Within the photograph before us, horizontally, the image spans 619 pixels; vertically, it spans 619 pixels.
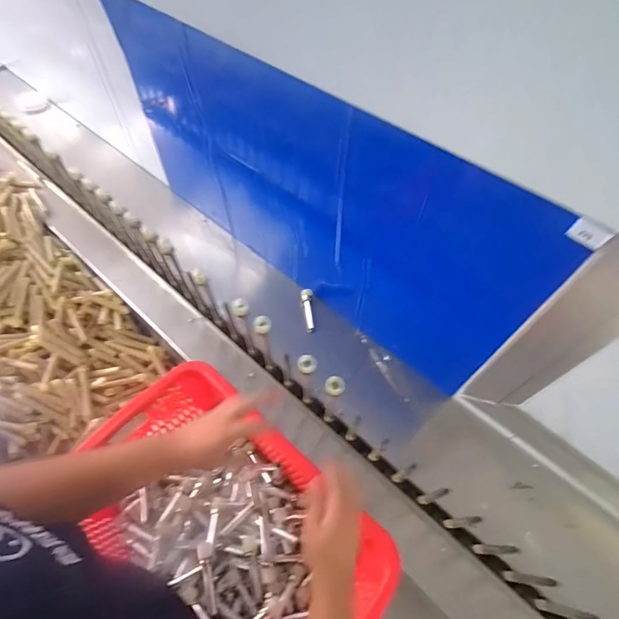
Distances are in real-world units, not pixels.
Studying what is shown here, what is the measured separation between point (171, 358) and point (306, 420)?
13.44 inches

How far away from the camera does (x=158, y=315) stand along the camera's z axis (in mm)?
1101

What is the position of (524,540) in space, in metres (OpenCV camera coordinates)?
(0.338, 0.362, 0.586)

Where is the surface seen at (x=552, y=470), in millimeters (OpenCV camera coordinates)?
(412, 273, 634)

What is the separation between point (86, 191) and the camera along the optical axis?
750 millimetres

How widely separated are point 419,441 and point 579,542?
289 millimetres

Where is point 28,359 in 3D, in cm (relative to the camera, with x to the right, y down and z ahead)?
(-57.2, 10.2, 75.9)

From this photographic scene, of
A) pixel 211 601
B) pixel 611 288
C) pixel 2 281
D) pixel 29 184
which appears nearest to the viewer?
pixel 611 288

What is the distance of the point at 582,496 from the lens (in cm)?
60.6

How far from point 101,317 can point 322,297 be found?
1.629 ft

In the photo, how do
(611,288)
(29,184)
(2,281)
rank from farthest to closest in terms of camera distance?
(29,184) → (2,281) → (611,288)

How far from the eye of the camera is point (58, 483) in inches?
16.87

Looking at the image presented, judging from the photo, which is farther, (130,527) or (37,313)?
(37,313)

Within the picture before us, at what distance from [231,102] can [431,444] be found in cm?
104.7

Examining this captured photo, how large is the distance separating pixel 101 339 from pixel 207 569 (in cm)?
51.5

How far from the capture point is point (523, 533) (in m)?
0.589

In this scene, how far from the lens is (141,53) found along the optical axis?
2.858 ft

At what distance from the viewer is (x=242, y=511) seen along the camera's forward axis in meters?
0.671

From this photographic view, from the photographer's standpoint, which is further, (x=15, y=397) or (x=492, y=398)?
(x=15, y=397)

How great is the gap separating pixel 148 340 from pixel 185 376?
0.628 feet

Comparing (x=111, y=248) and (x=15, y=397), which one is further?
(x=111, y=248)

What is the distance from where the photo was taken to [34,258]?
32.11 inches

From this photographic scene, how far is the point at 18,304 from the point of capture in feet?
2.566
